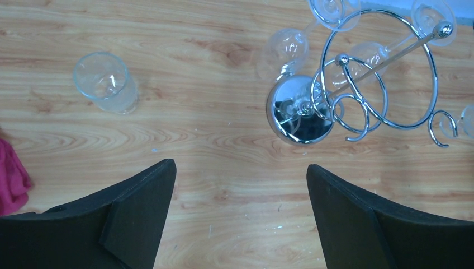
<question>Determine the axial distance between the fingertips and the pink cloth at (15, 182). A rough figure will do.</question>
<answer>The pink cloth lies ahead of the gripper tips, along the gripper axis, by 91 mm.</answer>
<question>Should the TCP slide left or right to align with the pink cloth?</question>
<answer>The lateral correction needed for the pink cloth is to the left.</answer>
